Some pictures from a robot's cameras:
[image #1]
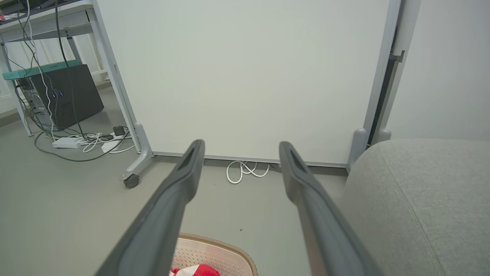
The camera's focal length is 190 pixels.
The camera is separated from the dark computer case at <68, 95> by 1561 mm.
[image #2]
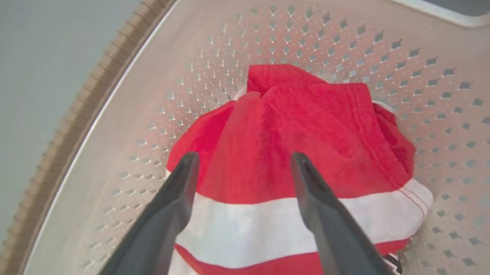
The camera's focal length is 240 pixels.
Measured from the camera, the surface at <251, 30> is 198 mm away.
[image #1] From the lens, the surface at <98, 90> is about 2709 mm away.
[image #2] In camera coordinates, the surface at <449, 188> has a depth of 148 mm.
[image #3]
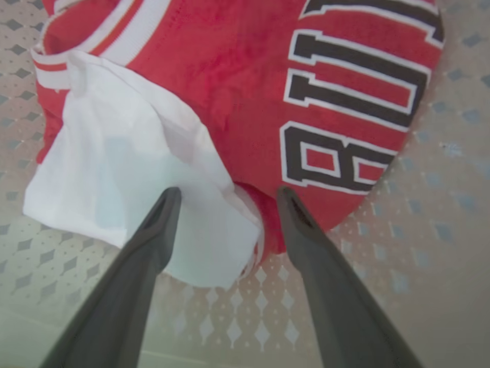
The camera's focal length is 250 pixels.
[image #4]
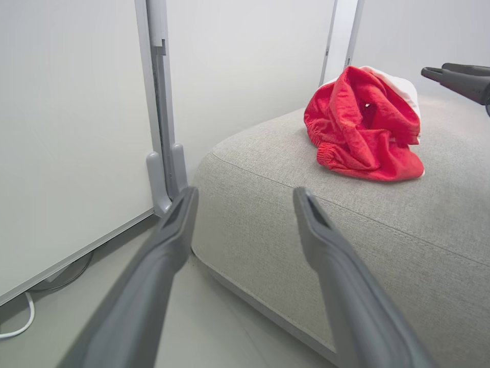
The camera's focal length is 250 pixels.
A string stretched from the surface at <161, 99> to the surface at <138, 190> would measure 240 mm.
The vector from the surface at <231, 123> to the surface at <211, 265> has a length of 530 mm.
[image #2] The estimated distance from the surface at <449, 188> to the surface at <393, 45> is 103 mm.
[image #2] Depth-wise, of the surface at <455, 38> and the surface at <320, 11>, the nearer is the surface at <455, 38>.
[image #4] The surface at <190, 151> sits 765 mm from the camera.
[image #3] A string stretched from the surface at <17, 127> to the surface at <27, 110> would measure 13 mm.
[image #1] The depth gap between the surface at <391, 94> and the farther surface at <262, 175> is 256 mm.
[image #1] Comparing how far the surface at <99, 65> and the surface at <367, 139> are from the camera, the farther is the surface at <99, 65>.
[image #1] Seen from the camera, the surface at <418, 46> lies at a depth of 513 mm.
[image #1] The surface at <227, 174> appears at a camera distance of 871 mm.
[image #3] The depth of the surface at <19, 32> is 132 mm.
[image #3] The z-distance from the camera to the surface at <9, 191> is 131 mm.
